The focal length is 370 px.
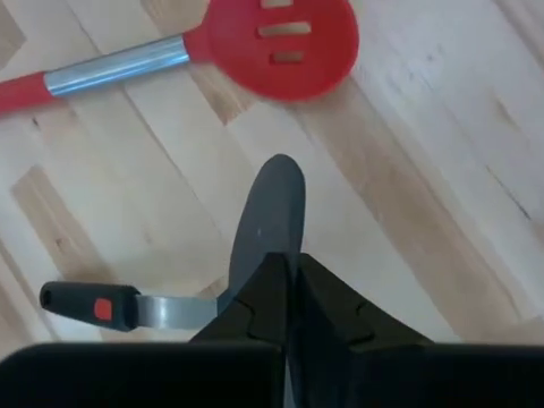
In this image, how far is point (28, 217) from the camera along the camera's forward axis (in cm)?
28.2

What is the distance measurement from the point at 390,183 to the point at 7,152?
11.31 inches

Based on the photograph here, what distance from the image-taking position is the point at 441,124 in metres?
0.209

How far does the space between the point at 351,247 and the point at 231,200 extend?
8.2 cm

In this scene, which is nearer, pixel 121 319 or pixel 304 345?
pixel 304 345

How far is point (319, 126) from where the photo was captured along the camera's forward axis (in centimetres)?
22.4

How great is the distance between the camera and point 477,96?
203 millimetres

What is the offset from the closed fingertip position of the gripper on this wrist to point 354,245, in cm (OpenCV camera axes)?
(4.5, 0.6, 11.7)

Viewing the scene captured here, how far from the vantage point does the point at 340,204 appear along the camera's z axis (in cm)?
22.6

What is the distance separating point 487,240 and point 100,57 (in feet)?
0.884

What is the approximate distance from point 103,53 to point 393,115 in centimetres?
19.8

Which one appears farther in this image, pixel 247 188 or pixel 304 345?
pixel 247 188

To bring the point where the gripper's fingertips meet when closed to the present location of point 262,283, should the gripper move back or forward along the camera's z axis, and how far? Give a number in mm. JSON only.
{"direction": "back", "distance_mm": 29}

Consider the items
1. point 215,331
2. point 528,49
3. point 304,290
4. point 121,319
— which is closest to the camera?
point 215,331

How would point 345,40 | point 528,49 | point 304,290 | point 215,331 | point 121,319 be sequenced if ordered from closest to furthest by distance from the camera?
1. point 215,331
2. point 304,290
3. point 345,40
4. point 528,49
5. point 121,319

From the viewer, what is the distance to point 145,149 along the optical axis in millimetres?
252

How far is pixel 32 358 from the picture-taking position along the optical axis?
0.106 feet

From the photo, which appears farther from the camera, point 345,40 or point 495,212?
point 495,212

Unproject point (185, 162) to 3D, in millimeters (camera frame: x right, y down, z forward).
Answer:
(-59, -28, 246)

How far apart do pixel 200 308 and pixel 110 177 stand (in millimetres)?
114

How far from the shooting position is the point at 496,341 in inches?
8.45

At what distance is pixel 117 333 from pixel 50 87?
18.5 centimetres

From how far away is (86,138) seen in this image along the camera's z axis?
26.2 centimetres

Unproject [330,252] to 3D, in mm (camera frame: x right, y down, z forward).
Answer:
(36, 30, 231)

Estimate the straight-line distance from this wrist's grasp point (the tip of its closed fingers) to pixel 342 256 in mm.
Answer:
126

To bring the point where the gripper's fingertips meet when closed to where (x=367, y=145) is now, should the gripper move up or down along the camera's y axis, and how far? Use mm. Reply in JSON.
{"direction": "up", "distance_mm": 53}

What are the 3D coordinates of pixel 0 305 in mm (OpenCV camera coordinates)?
(-231, 87, 300)
